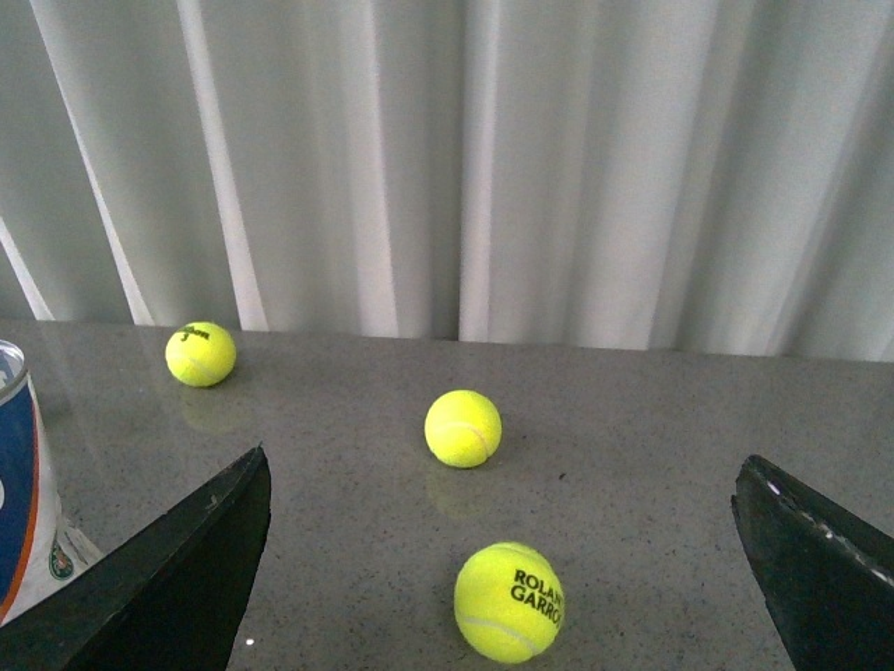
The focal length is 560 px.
* **the tennis can @ x=18, y=489 offset from the jaw tips along pointing direction:** 3.3 inches.
* **Up/down (gripper camera) from the gripper axis to the tennis can @ x=18, y=489:** Down.
* **left/right shift for the tennis can @ x=18, y=489:** Left by 7.0 inches.
